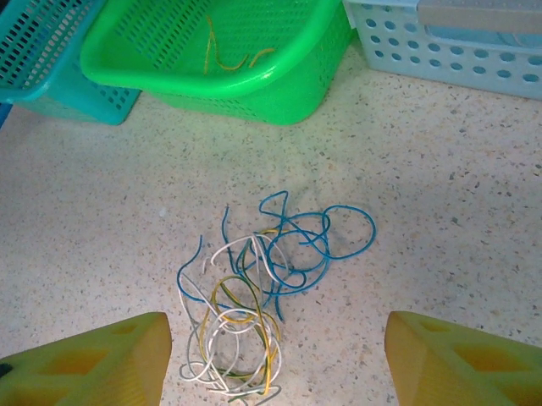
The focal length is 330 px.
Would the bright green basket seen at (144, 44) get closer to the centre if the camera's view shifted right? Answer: no
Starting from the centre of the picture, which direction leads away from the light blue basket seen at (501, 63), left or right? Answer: left
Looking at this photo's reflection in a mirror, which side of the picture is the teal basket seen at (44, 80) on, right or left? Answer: right
